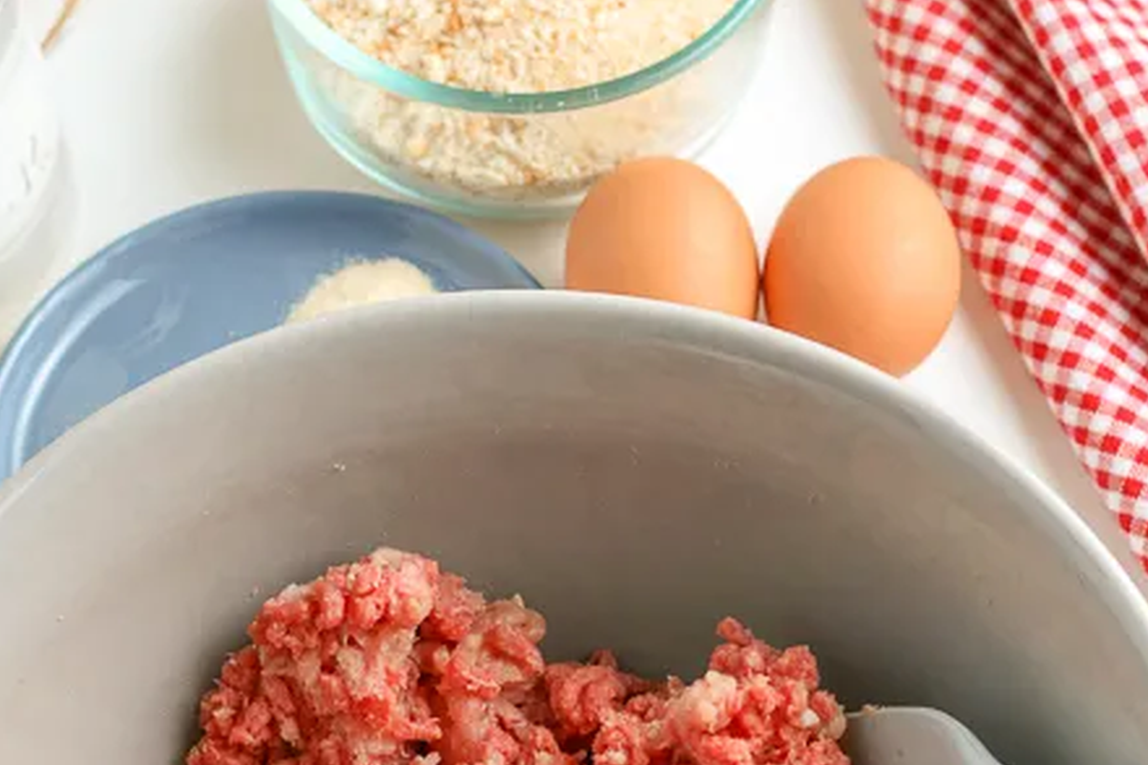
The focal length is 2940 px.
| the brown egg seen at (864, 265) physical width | 4.7 centimetres. |
